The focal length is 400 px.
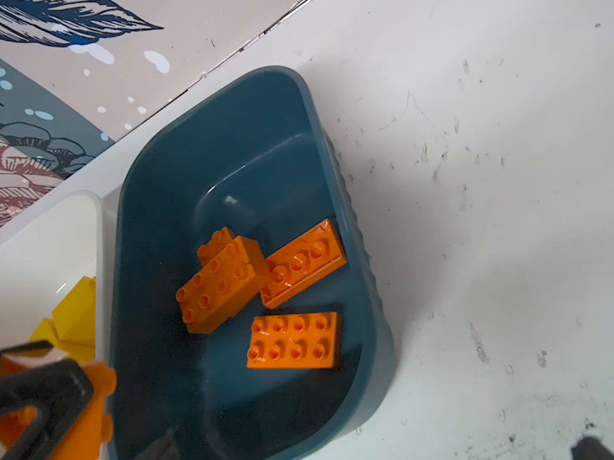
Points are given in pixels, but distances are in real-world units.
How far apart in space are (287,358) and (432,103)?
0.20 metres

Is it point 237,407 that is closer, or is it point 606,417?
point 606,417

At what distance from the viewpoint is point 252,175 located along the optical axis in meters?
0.35

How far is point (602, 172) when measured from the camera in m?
0.21

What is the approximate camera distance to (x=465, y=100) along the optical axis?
0.901ft

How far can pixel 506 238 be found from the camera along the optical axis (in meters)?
0.22

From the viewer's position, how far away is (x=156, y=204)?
0.34m

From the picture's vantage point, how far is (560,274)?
200mm

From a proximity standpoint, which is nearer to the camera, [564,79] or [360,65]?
[564,79]

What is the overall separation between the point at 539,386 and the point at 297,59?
13.12 inches

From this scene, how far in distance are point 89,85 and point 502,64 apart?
444 millimetres

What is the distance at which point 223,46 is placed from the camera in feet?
1.59

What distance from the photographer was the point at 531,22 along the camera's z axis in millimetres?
270

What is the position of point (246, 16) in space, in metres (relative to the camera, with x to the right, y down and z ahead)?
(-0.064, -0.224, 0.466)

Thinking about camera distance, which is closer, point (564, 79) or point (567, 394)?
point (567, 394)

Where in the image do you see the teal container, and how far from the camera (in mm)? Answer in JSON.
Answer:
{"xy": [362, 281], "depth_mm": 189}

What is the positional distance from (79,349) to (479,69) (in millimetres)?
374

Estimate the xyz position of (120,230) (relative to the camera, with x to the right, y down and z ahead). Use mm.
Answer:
(-127, 1, 304)
